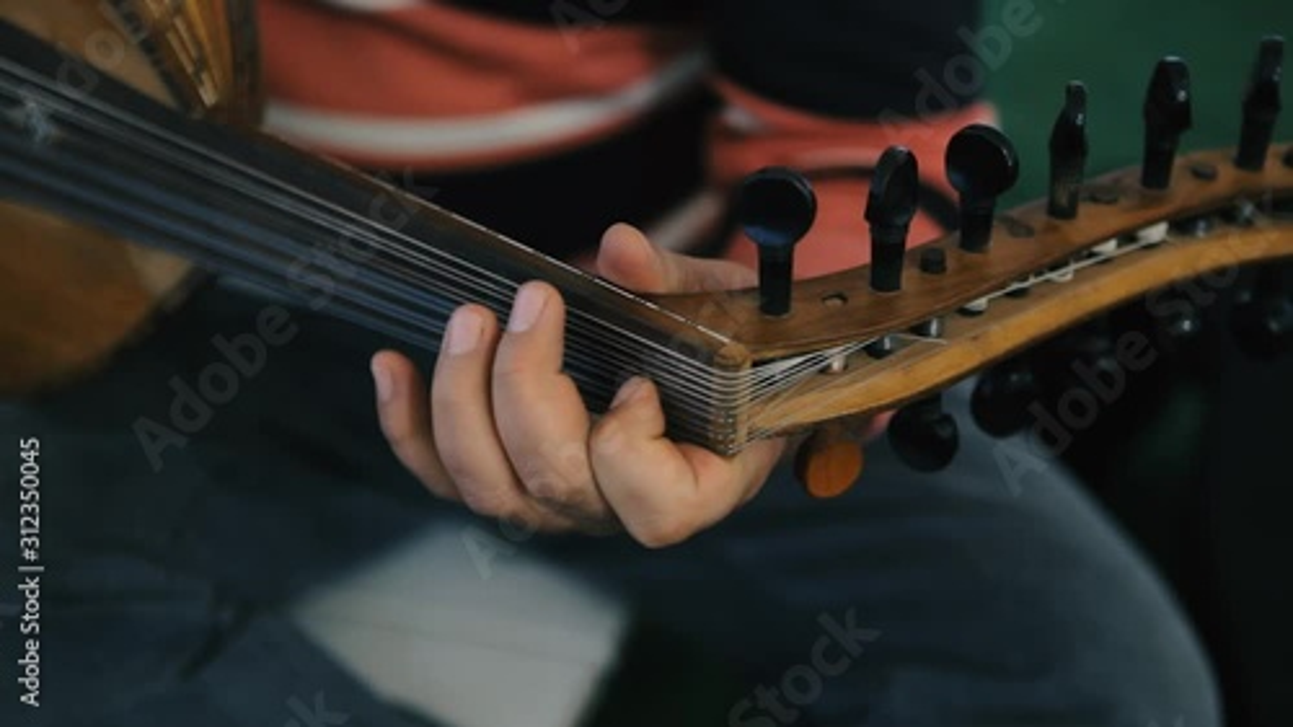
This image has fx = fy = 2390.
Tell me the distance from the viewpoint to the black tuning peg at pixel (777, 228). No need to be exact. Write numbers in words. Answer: sixty-five centimetres
